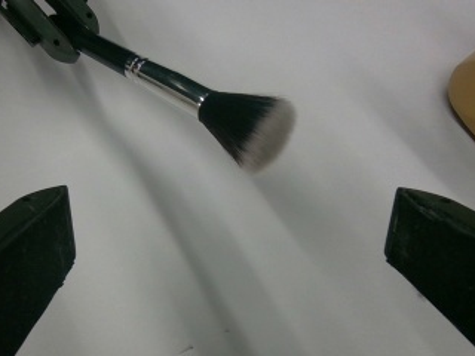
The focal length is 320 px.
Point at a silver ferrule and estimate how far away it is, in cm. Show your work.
Location: (165, 82)
Edges: (159, 94), (172, 71)
Apparent size = √((172 - 159)² + (94 - 71)²) = 26 px
Real size ≈ 1.1 cm
Distance from the camera = focal length × real size / apparent size = 320 × 1.1 / 26 = 13.5 cm
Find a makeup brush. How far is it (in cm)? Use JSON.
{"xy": [248, 120], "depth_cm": 11.0}
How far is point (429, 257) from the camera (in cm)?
7.7
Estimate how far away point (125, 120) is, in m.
0.191
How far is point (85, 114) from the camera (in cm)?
19.3
